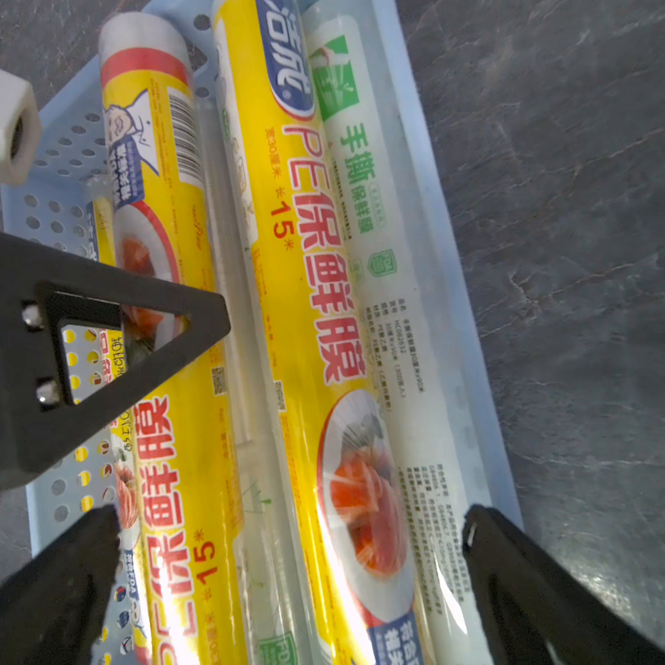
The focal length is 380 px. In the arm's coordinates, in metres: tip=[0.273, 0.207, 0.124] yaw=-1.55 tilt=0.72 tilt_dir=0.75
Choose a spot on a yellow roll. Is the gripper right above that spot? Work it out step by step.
Yellow roll: pixel (154, 165)
Where the gripper would land: (356, 491)
Gap right in the picture ≈ -0.081 m
Gap up in the picture ≈ 0.114 m
Picture right, in the arm's axes = (cos(yaw), sin(yaw)) = (cos(-1.55), sin(-1.55)) = (0.021, -1.000)
Picture up, in the arm's axes = (-sin(yaw), cos(yaw)) = (1.000, 0.021)
Move = gap right × picture right + gap up × picture up = -0.081 × (0.021, -1.000) + 0.114 × (1.000, 0.021) = (0.112, 0.083) m
New position = tip + move = (0.273, 0.207) + (0.112, 0.083) = (0.385, 0.290) m
Distance to move = √(0.112² + 0.083²) = 0.139 m
Lined up (within 0.02 m)? 0.139 ≥ 0.02, so no
